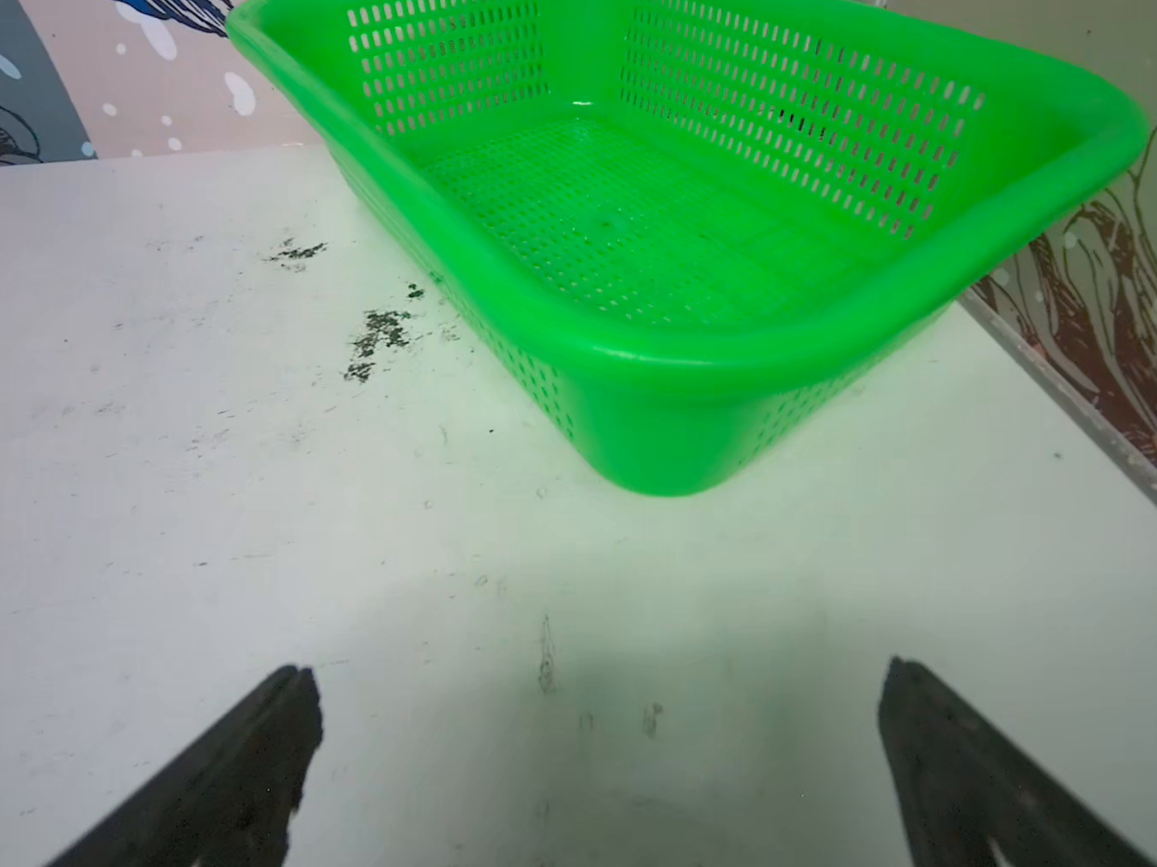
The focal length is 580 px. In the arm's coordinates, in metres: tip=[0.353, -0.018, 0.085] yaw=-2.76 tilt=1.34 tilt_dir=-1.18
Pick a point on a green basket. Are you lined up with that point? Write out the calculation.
Green basket: at (692, 171)
Going straight down, the gripper lands at: (602, 829)
Error right in the image ≈ 0.056 m
Error up in the image ≈ 0.322 m
Image right, in the arm's axes = (cos(yaw), sin(yaw)) = (cos(-2.76), sin(-2.76)) = (-0.928, -0.372)
Image up, in the arm's axes = (-sin(yaw), cos(yaw)) = (0.372, -0.928)
Move = error right × image right + error up × image up = 0.056 × (-0.928, -0.372) + 0.322 × (0.372, -0.928) = (0.068, -0.320) m
Goal = tip + move = (0.353, -0.018) + (0.068, -0.320) = (0.421, -0.338) m
Length of the move = √(0.068² + (-0.320)²) = 0.327 m
Lined up (within 0.02 m)? 0.327 ≥ 0.02, so no
